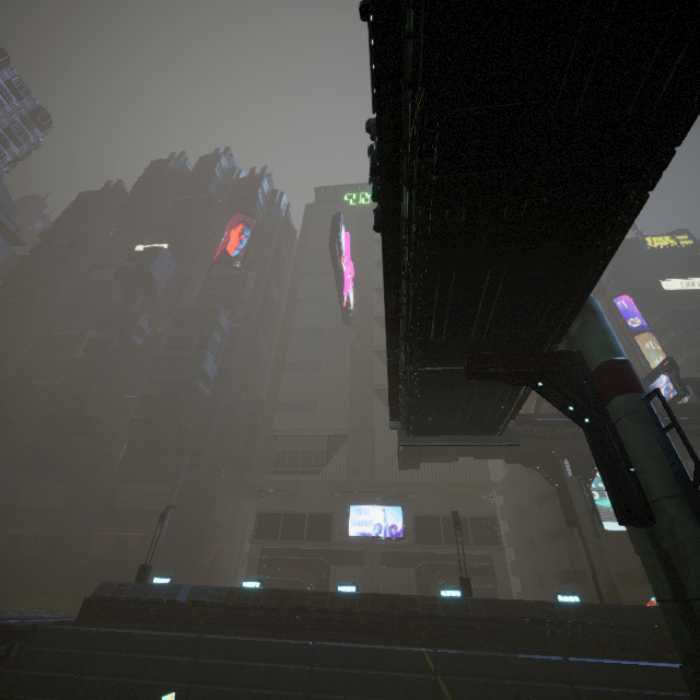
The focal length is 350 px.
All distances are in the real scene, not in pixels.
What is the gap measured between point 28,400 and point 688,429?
68.5 meters

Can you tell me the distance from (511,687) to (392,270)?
19.6m

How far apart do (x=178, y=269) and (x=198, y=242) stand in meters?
8.85

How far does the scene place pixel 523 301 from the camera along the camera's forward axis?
943 cm

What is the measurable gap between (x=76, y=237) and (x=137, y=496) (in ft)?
185

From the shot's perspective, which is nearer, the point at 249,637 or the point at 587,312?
the point at 587,312

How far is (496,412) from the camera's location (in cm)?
1465

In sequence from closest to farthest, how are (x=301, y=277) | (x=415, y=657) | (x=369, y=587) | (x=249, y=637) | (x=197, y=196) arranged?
1. (x=415, y=657)
2. (x=249, y=637)
3. (x=369, y=587)
4. (x=301, y=277)
5. (x=197, y=196)

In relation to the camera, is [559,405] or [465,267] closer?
[465,267]

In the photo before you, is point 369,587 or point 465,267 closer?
point 465,267

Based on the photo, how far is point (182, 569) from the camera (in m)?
34.4

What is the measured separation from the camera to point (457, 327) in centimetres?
1040

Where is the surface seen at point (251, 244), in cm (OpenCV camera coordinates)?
(-1828, -1949, 6462)

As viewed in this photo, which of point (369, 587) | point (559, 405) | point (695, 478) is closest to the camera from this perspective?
point (695, 478)

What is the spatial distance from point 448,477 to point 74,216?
8433 centimetres

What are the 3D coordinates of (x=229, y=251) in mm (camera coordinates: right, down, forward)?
(-21668, -17746, 62750)

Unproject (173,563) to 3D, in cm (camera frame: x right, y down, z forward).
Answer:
(-1722, 2085, 3412)

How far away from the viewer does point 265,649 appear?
17.7m

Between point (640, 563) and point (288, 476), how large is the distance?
31.2m

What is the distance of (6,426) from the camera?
43.8 meters

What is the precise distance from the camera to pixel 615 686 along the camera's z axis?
15758 mm

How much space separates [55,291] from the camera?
62688mm

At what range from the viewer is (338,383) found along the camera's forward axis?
44.6 m
